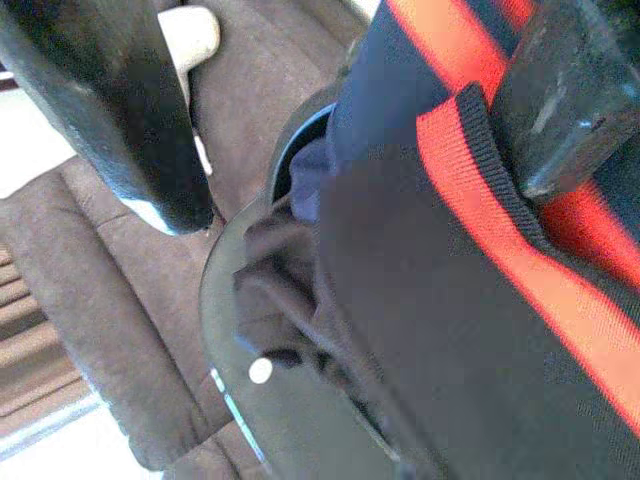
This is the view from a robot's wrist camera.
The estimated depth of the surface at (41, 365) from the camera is 109 centimeters.
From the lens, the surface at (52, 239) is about 100 centimeters away.
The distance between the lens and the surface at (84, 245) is 100 centimeters.
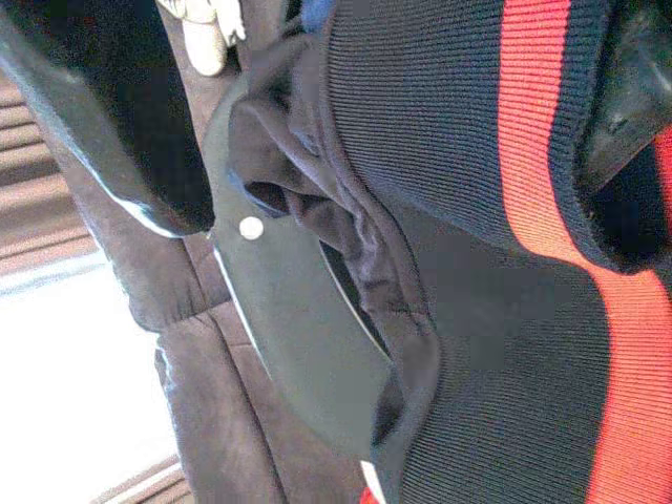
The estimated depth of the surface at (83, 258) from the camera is 116 centimeters.
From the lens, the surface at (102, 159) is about 7 centimeters away.
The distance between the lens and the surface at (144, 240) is 97 centimeters.
